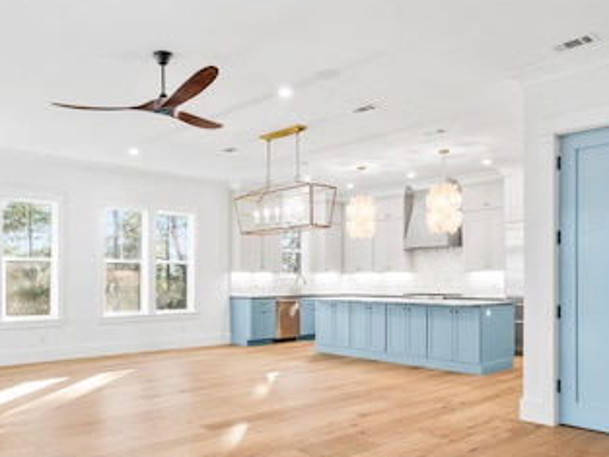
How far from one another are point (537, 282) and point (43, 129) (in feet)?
17.1

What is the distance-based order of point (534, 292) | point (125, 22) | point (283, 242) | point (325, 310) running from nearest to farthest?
point (125, 22) → point (534, 292) → point (325, 310) → point (283, 242)

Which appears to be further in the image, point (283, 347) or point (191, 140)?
point (283, 347)

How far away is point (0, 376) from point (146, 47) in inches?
174

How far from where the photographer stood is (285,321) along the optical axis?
9.96 meters

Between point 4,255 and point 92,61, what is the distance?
4.07m

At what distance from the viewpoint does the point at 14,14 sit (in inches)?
143

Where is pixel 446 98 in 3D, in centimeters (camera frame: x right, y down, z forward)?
(128, -116, 550)

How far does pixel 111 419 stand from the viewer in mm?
4422

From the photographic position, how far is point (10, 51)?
4.17 m

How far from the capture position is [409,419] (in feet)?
14.8

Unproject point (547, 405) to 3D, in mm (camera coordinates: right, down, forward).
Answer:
(1876, 1390, 4419)

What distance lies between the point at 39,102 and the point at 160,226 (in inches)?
152

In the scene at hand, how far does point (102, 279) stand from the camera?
26.6 ft

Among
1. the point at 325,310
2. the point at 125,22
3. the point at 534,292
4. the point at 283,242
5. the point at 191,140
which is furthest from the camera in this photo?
the point at 283,242

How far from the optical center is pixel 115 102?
17.7 feet

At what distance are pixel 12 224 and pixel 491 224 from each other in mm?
6973

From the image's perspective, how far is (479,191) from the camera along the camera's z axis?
9.21 metres

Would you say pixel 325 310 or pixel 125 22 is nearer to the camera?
pixel 125 22

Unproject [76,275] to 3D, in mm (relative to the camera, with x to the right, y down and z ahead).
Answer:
(-3265, 680, 7851)

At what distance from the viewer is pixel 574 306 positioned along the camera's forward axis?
14.6 ft

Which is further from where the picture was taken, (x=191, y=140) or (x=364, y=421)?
(x=191, y=140)

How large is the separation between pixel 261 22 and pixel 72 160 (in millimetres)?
4848
